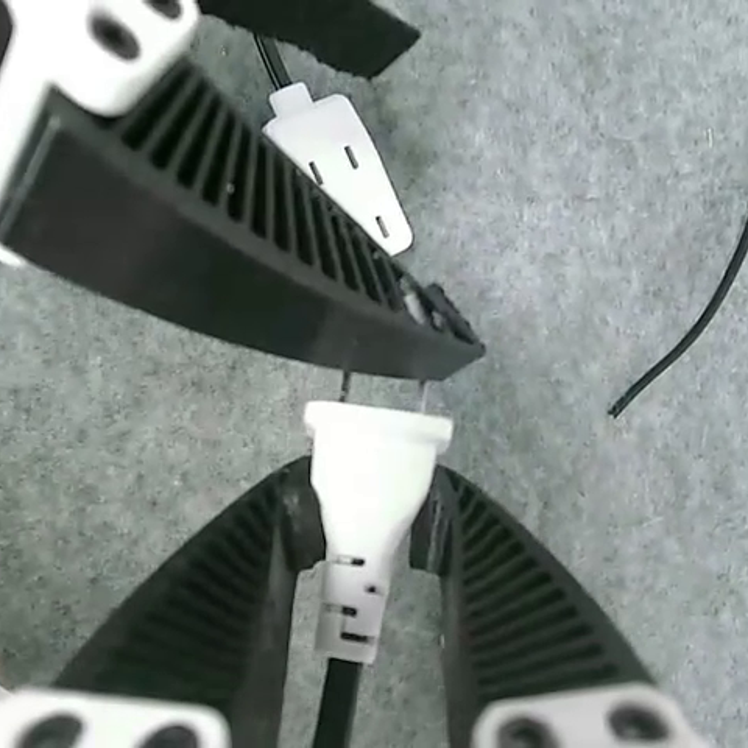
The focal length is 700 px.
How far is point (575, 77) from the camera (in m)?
0.256
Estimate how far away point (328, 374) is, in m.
0.234
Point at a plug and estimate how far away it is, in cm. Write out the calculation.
Pixel: (321, 133)
Edges: (279, 90), (406, 217)
Span in pixels = sqrt((406 - 279)^2 + (217 - 90)^2) = 180 px
Physical span: about 5.2 cm
Depth = focal length * physical span / span in pixels = 700 * 5.2 / 180 = 20.2 cm
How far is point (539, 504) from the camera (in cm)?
27.3
